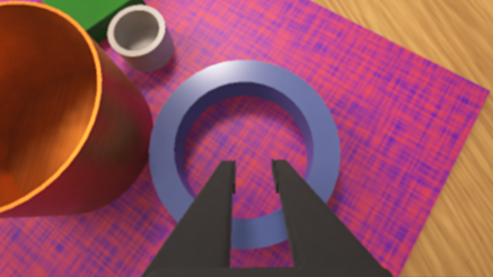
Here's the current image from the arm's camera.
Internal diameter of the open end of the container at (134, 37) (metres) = 0.029
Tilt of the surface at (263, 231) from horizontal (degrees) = 0
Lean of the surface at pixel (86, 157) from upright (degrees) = 0
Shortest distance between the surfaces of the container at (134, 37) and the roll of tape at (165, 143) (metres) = 0.030
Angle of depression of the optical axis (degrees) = 77
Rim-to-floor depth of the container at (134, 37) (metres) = 0.020
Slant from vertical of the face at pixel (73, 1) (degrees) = 90
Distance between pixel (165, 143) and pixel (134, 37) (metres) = 0.088
